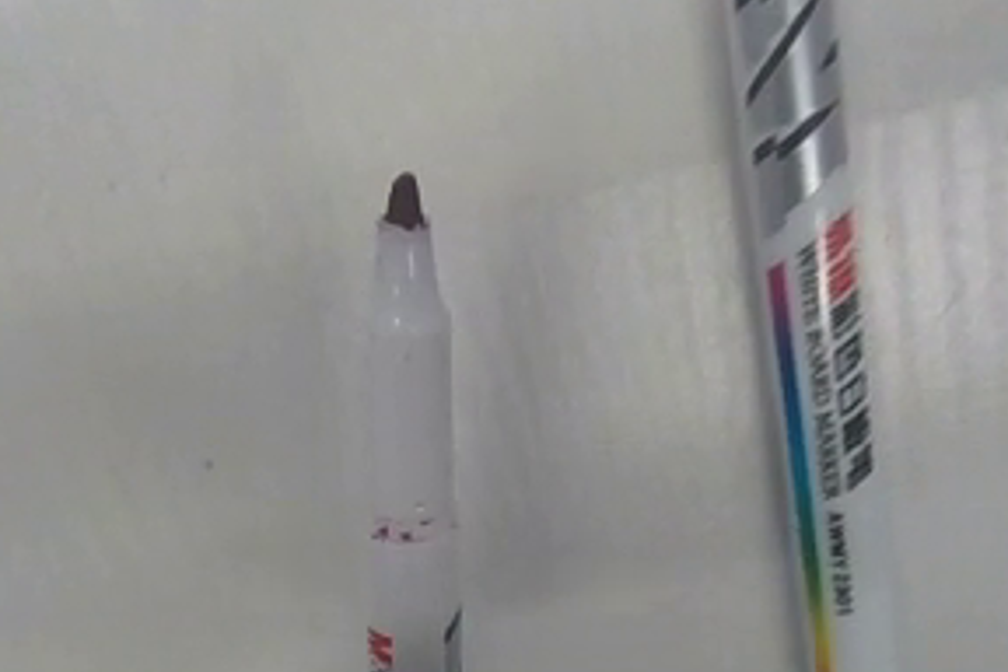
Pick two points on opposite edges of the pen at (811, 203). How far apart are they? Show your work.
Physical size ≈ 1.0 cm
Opposite edges: (747, 210), (851, 200)
Size in pixels = sqrt((851 - 747)^2 + (210 - 200)^2) = 104 px
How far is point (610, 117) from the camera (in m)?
0.135
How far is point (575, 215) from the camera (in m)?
0.140
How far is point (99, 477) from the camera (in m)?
0.154
